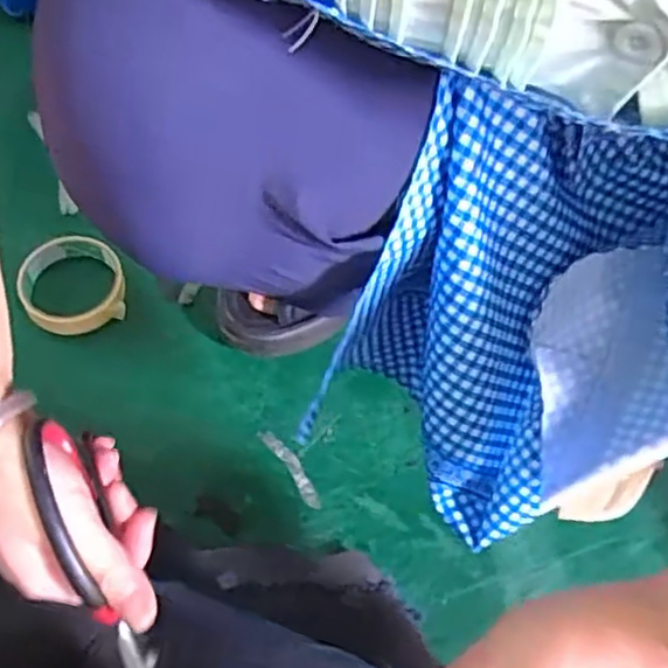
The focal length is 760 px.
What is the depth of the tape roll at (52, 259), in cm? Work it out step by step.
Opposite edges: (14, 286), (126, 286)
Real span ≈ 9.3 cm
Apparent span = 126 - 14 = 112 px
Depth = focal length · real span / apparent span = 760 · 9.3 / 112 = 63.1 cm
